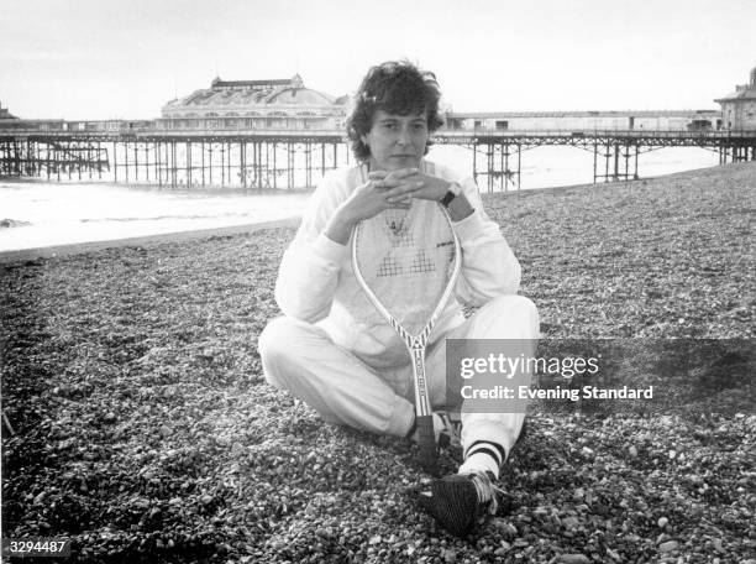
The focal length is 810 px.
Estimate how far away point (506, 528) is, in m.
1.829
